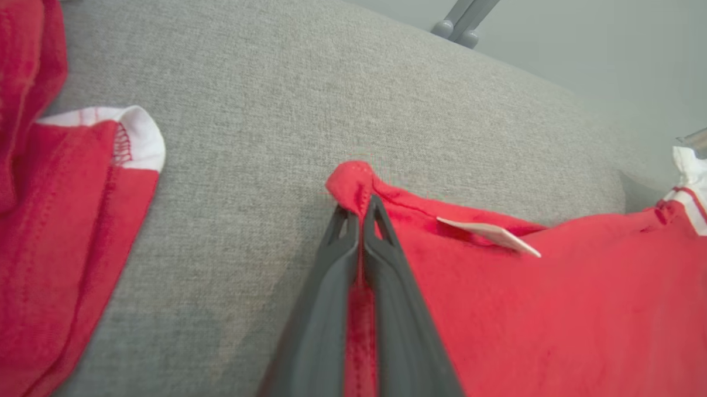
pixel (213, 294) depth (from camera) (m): 0.094
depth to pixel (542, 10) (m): 0.509
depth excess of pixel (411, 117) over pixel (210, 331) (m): 0.079
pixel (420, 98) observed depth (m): 0.181
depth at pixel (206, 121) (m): 0.117
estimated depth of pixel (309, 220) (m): 0.117
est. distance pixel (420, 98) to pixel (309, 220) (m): 0.115
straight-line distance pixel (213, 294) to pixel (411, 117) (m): 0.137
